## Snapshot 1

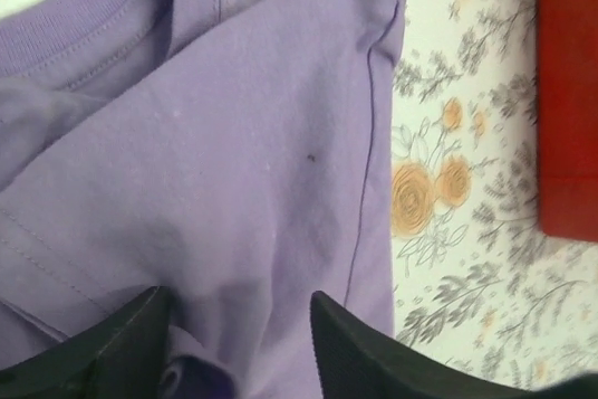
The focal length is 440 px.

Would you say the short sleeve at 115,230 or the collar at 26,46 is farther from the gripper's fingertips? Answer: The collar
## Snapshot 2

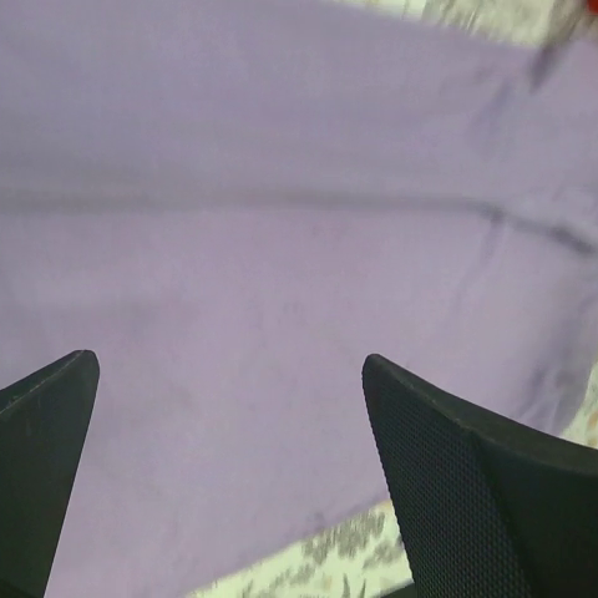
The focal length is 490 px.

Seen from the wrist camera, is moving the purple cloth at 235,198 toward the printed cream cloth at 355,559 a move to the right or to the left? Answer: Right
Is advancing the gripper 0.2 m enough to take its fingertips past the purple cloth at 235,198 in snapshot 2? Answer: Yes
